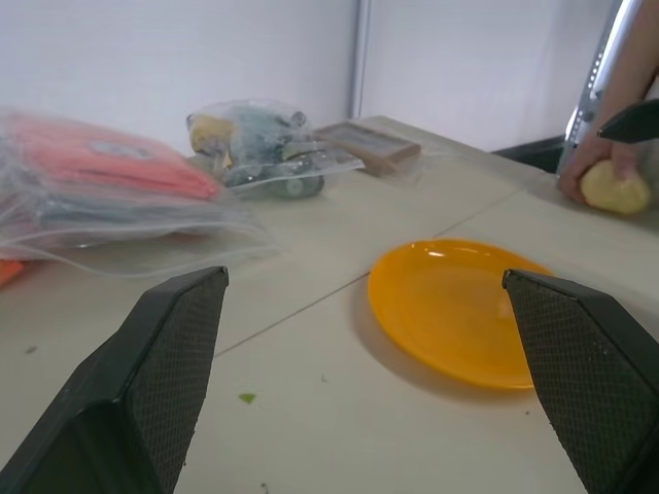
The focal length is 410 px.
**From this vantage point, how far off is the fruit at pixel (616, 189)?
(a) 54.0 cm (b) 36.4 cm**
a

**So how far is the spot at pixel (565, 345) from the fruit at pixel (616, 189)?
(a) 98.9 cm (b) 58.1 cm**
b

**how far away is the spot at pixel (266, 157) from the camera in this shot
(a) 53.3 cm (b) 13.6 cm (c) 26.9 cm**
a

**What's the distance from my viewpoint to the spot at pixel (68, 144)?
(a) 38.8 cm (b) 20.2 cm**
a

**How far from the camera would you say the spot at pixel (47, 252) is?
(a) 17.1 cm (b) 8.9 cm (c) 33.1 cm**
c

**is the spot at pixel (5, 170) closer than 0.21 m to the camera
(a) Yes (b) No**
b

